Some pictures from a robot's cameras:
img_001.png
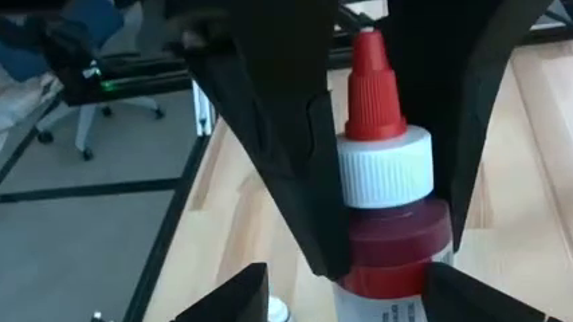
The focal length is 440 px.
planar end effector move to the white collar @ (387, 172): right 0.007 m; up 0.028 m
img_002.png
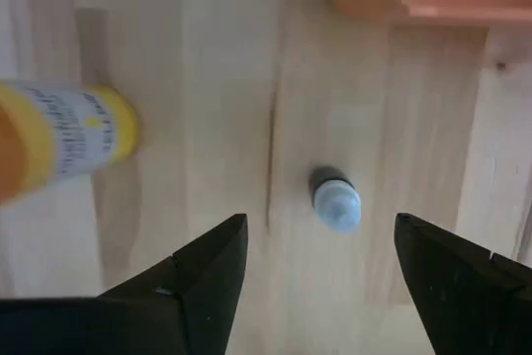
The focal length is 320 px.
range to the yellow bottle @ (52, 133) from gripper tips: 0.088 m
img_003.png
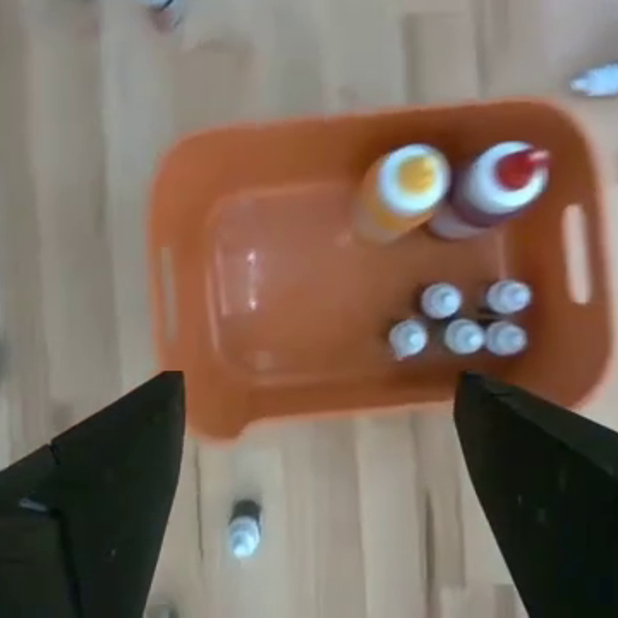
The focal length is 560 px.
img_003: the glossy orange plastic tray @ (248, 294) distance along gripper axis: 0.212 m
